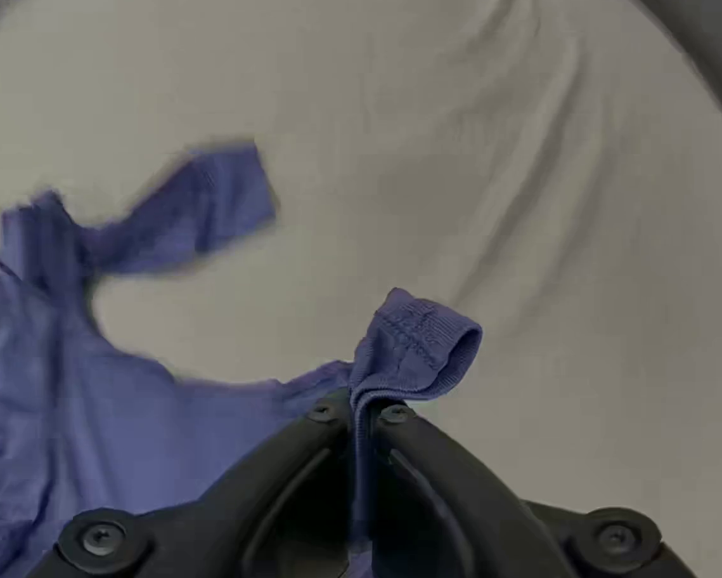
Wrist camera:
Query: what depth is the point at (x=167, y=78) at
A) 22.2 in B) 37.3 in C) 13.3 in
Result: C) 13.3 in
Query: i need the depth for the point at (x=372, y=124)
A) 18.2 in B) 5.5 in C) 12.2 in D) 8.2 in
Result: C) 12.2 in
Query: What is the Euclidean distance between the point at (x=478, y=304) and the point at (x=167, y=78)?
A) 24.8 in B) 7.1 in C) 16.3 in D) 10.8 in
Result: C) 16.3 in
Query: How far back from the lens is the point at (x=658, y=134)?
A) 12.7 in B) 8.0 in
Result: A) 12.7 in
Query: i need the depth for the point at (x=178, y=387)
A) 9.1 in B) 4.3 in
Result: A) 9.1 in
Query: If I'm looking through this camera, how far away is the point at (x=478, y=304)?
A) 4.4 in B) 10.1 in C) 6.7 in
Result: B) 10.1 in
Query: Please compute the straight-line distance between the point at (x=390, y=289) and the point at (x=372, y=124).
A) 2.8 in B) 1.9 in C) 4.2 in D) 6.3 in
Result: D) 6.3 in
